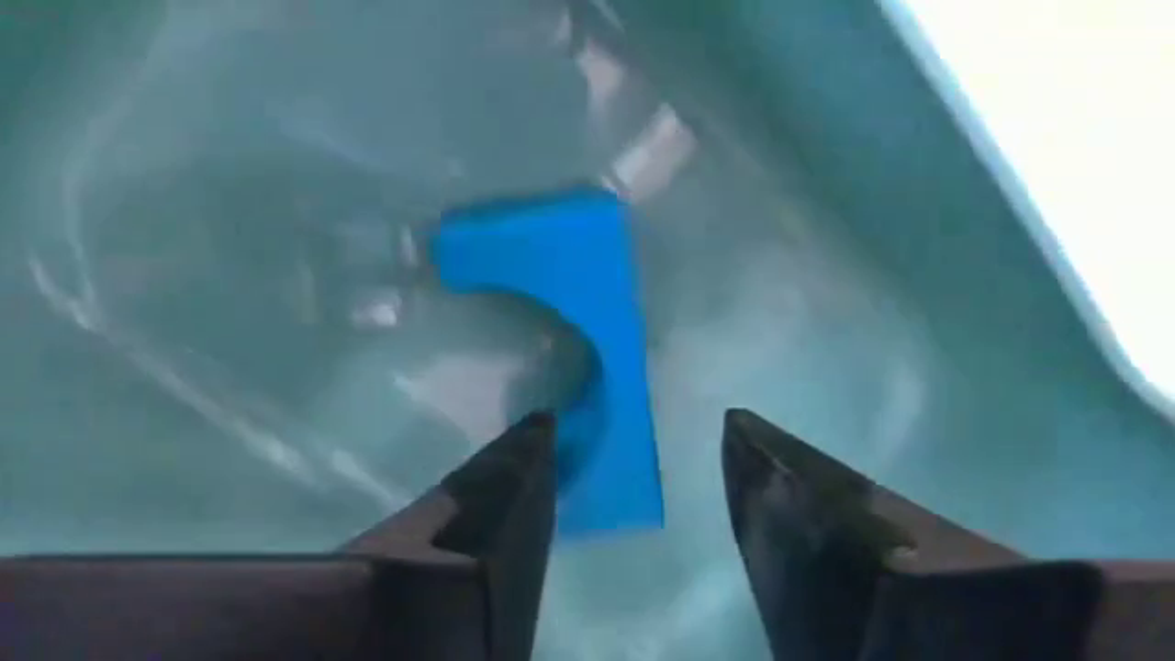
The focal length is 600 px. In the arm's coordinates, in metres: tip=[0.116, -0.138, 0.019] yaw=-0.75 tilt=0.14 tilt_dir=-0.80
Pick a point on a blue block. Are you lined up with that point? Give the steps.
Blue block: pixel (544, 248)
Spot straight below the gripper: (639, 423)
Gap right in the image ≈ -0.017 m
Gap up in the image ≈ 0.033 m
Image right, in the arm's axes = (cos(yaw), sin(yaw)) = (cos(-0.75), sin(-0.75)) = (0.732, -0.682)
Image up, in the arm's axes = (-sin(yaw), cos(yaw)) = (0.682, 0.732)
Move = gap right * image right + gap up * image up = -0.017 * (0.732, -0.682) + 0.033 * (0.682, 0.732) = (0.010, 0.036) m
New position = tip + move = (0.116, -0.138) + (0.010, 0.036) = (0.126, -0.102) m
Distance to move = sqrt(0.010^2 + 0.036^2) = 0.037 m
Lined up (within 0.02 m)? 0.037 >= 0.02, so no
